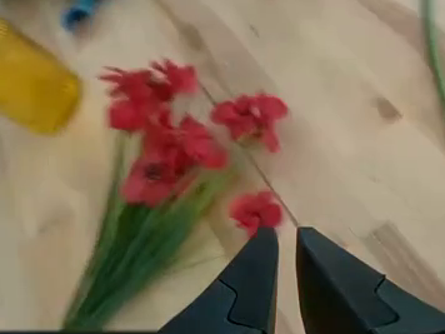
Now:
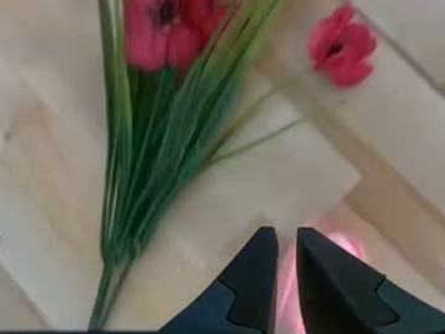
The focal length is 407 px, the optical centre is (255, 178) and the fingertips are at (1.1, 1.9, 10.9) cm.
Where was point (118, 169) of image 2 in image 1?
[98, 262]
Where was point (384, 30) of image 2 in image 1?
[291, 212]
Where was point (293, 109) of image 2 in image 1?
[221, 249]
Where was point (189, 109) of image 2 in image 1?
[154, 233]
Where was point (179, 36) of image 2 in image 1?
[157, 187]
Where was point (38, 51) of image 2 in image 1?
[81, 182]
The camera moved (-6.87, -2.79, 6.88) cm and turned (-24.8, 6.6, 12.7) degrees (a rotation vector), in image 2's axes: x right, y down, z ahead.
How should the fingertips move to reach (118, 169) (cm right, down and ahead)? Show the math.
Same point in image 1: (98, 262)
Lens distortion: small
With the camera's turn undone = (98, 262) rotated by (24.8, -6.6, -12.7) degrees = (47, 124)
Parallax in x = 47 − 118 = -71 px
Pixels from centre = 47 − 255 = -208 px
Depth = (focal length × move right − pixels from centre × move ahead) / parallax = (407 × (-6.87) − (-208) × 6.88) / (-71) = (-2796.09 − (-1431.04)) / (-71) = -1365.05 / (-71) = 19.2 cm
Right of the camera = (x − centre x) × depth / focal length = (118 − 255) × 19.2 / 407 = -6.5 cm
Down from the camera = (y − centre y) × depth / focal length = (169 − 178) × 19.2 / 407 = -0.4 cm
From the fingertips = (right, down, depth) − fingertips = (-6.5, -0.4, 19.2) − (1.1, 1.9, 10.9) = (-7.6, -2.3, 8.3) cm
If I closed now, would that point be between the fingertips? no
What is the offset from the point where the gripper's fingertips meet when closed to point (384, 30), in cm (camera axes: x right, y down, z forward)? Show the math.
Same point in image 1: (291, 212)
Lens distortion: small
With the camera's turn undone = (291, 212) rotated by (24.8, -6.6, -12.7) degrees = (231, 27)
Parallax in x = 231 − 384 = -153 px
Pixels from centre = 231 − 255 = -24 px
Depth = (focal length × move right − pixels from centre × move ahead) / parallax = (407 × (-6.87) − (-24) × 6.88) / (-153) = (-2796.09 − (-165.12)) / (-153) = -2630.97 / (-153) = 17.2 cm
Right of the camera = (x − centre x) × depth / focal length = (384 − 255) × 17.2 / 407 = 5.5 cm
Down from the camera = (y − centre y) × depth / focal length = (30 − 178) × 17.2 / 407 = -6.3 cm
From the fingertips = (right, down, depth) − fingertips = (5.5, -6.3, 17.2) − (1.1, 1.9, 10.9) = (4.4, -8.2, 6.3) cm
If I closed now, would that point be between the fingertips? no
